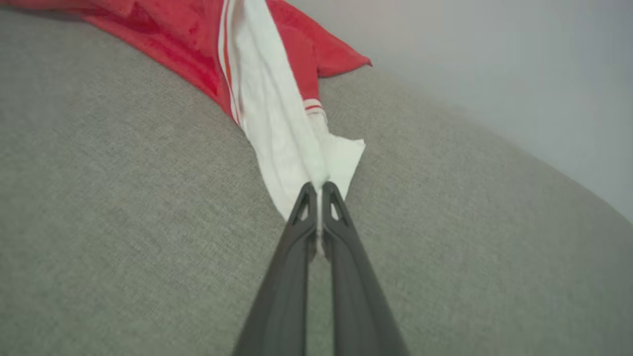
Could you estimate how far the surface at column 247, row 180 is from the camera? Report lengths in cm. Somewhere near 16.3 cm.
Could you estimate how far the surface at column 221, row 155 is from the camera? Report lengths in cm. Somewhere near 16.9 cm.
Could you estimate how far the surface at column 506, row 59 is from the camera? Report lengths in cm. Somewhere near 32.6 cm.
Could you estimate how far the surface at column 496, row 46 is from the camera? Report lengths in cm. Somewhere near 32.1 cm.
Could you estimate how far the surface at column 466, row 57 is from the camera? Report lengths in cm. Somewhere near 34.8 cm.
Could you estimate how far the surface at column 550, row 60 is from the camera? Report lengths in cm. Somewhere near 30.2 cm.
